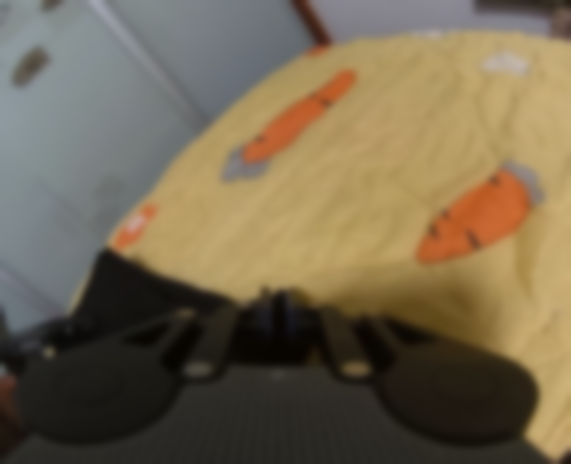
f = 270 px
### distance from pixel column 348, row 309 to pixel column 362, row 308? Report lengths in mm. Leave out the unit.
8

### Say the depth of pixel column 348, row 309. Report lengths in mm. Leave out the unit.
150

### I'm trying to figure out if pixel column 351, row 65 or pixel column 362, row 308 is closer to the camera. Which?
pixel column 362, row 308

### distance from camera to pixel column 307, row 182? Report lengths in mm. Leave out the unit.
239

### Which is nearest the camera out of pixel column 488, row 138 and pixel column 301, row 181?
pixel column 488, row 138

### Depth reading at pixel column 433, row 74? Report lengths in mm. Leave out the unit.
242

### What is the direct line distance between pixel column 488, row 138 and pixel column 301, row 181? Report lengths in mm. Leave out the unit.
172

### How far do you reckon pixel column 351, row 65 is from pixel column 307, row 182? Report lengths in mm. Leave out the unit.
274

